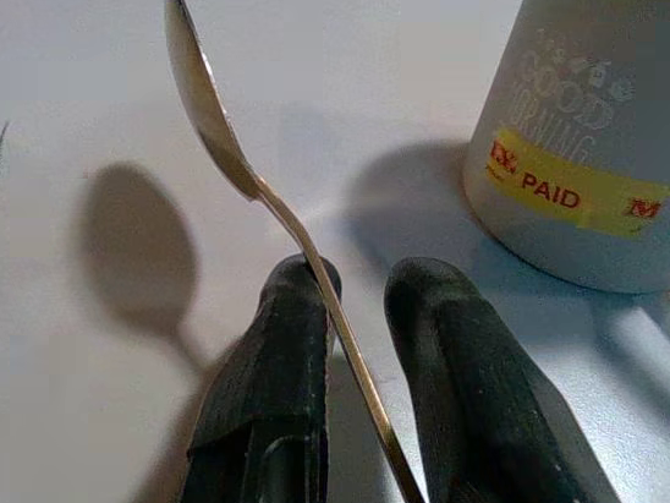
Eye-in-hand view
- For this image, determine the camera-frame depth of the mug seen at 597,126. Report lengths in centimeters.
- 10.6 cm.
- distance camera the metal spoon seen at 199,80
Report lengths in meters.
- 0.103 m.
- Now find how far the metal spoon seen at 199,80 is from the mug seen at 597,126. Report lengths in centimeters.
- 8.5 cm.
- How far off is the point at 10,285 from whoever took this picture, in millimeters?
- 123 mm.
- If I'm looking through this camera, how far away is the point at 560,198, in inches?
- 4.8 in.
